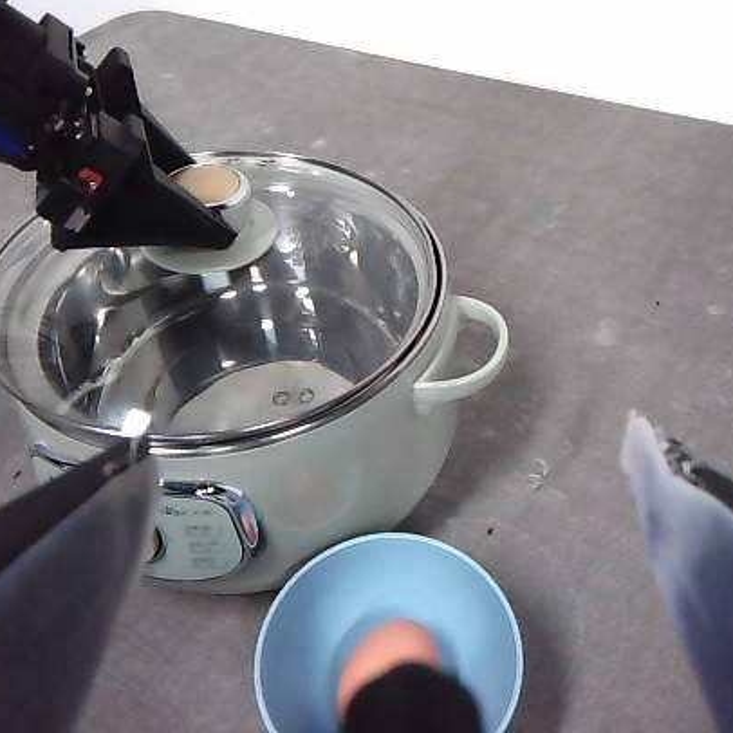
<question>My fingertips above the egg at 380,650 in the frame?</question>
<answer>Yes.</answer>
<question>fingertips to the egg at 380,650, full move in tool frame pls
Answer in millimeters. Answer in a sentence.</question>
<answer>In the gripper's own frame, the offset from the fingertips to the egg at 380,650 is 8 millimeters left, 221 millimeters down and 182 millimeters forward.</answer>
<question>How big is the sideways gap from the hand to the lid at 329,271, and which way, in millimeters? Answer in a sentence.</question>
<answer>Relative to the jaws, the side-to-side position of the lid at 329,271 is 43 millimeters left.</answer>
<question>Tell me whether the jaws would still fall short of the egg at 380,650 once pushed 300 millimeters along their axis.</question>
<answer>no</answer>
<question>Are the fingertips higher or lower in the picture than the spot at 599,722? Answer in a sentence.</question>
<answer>In the picture, the fingertips appear higher than the spot at 599,722.</answer>
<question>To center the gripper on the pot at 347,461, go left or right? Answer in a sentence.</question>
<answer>Compared with the jaws, the pot at 347,461 is off to the left.</answer>
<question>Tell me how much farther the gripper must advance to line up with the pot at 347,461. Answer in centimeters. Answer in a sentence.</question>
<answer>The fingertips would come level with the pot at 347,461 after a forward move of 21.6 centimeters.</answer>
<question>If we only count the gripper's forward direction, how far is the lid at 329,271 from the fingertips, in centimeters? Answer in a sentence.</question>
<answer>For the fingertips to be even with the lid at 329,271, the arm must advance 36.7 centimeters.</answer>
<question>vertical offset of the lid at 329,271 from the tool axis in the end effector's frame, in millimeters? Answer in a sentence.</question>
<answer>For the arm to point straight at the lid at 329,271, its up/down shift in the tool frame is 97 millimeters down.</answer>
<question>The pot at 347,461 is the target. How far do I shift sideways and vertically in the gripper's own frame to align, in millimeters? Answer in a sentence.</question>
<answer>To center the pot at 347,461 on the tool axis, the gripper moves 24 millimeters left and 139 millimeters down.</answer>
